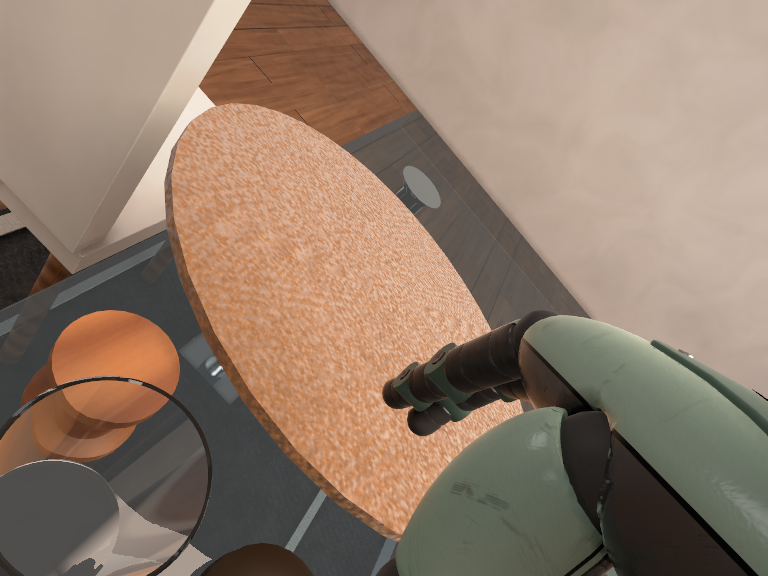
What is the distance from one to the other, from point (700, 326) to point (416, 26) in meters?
2.476

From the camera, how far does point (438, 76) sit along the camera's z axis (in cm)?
296.0

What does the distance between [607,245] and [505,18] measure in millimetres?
1432

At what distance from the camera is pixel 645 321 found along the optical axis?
315.7cm

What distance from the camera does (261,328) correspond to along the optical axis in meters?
0.296

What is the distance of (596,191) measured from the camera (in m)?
2.919

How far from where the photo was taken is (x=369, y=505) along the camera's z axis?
0.283 m

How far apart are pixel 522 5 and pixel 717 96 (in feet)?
3.586

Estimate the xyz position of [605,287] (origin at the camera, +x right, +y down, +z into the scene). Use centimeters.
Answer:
(140.3, -0.3, 315.5)

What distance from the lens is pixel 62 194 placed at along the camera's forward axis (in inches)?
23.16

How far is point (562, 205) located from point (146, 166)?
2825mm

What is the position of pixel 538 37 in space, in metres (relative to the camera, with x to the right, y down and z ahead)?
(0.831, -1.348, 2.681)

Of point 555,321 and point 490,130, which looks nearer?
point 555,321

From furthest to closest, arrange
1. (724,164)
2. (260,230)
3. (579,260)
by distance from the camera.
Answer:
1. (579,260)
2. (724,164)
3. (260,230)

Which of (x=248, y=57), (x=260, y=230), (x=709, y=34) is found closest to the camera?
(x=260, y=230)

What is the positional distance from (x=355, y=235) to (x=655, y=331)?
322.6 centimetres

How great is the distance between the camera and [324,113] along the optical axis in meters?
2.262

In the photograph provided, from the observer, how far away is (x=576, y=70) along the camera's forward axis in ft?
8.804

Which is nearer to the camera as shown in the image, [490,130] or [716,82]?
[716,82]

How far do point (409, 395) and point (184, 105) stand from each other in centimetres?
47.5

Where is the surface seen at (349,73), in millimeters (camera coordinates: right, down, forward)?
(-185, -1152, 2675)

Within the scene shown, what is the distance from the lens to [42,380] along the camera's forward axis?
269 millimetres

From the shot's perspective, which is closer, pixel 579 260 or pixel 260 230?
pixel 260 230
